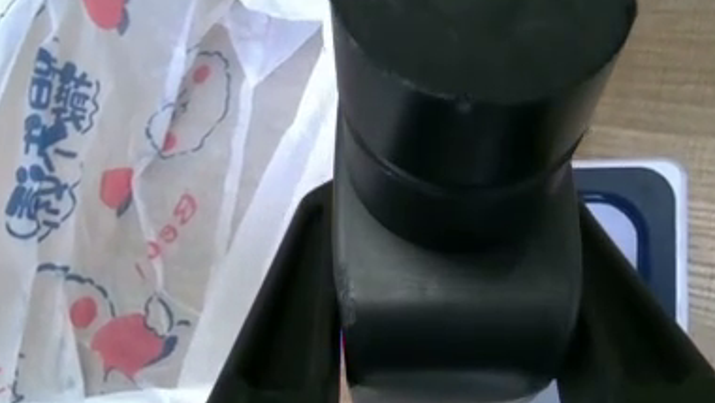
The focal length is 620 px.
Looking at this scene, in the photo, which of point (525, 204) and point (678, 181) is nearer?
point (525, 204)

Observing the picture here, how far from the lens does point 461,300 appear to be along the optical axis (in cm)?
7.8

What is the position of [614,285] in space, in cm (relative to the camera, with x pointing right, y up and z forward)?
(4.0, -1.3, 9.3)

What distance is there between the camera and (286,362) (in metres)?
0.085

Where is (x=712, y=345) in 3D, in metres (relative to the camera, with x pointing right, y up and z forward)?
(0.133, -0.054, 0.221)

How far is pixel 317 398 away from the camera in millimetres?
79

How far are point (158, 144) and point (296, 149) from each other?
0.100m

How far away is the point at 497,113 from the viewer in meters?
0.053

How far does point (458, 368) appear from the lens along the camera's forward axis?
85mm

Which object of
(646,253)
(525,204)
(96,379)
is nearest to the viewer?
(525,204)

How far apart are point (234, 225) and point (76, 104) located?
0.376 feet

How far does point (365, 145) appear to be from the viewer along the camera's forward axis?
0.068m

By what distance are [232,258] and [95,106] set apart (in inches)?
4.93

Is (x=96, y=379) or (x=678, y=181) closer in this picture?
(x=678, y=181)

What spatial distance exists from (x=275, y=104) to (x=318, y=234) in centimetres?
24.8

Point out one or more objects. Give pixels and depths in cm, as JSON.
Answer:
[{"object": "scanner", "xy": [638, 219], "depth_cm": 18.4}, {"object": "bottle", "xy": [469, 142], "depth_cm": 5.7}, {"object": "shopping bag", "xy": [64, 219], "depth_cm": 35.0}]

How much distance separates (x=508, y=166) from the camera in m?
0.061

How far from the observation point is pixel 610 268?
0.096 meters
